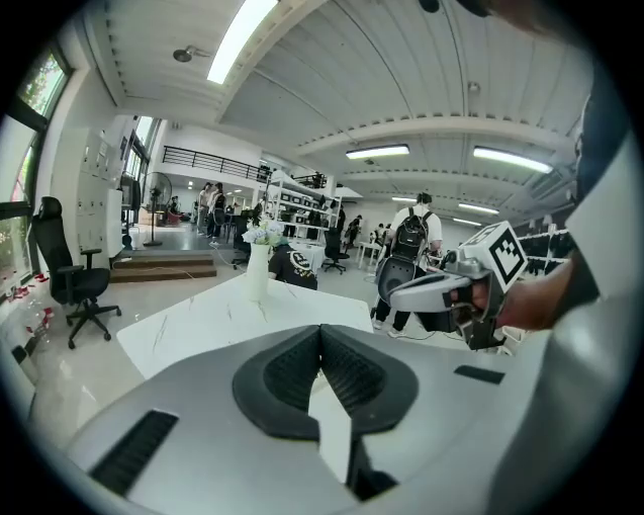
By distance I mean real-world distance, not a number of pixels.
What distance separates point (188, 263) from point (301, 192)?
289.2cm

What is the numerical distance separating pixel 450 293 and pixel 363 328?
0.455 meters

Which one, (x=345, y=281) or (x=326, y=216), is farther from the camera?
(x=326, y=216)

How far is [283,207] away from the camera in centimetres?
330.6

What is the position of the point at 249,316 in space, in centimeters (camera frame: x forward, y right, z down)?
(48.9, -25.6, 20.9)

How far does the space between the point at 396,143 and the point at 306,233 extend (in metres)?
3.261

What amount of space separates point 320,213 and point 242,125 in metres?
2.772

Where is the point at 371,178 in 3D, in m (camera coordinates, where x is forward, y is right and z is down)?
(4.237, 1.532, -2.420)

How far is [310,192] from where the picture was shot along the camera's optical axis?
3627 mm

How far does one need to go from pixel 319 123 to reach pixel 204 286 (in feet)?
11.021

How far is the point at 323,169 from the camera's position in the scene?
13.503 ft

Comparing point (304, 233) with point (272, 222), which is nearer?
point (272, 222)

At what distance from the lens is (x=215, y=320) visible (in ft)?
1.376

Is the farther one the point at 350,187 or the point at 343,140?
the point at 350,187

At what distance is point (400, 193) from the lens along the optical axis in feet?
15.434

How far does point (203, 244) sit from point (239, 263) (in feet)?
3.608

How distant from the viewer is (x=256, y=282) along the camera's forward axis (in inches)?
22.83

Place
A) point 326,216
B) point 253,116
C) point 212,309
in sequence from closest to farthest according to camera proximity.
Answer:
point 212,309
point 253,116
point 326,216

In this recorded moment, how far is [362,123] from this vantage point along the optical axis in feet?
6.675

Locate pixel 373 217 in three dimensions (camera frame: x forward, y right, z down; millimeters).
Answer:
(4925, 1754, -1370)

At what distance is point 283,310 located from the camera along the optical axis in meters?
0.575

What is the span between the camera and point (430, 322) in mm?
190

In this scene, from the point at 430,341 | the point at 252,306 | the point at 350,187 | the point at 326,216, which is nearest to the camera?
the point at 252,306
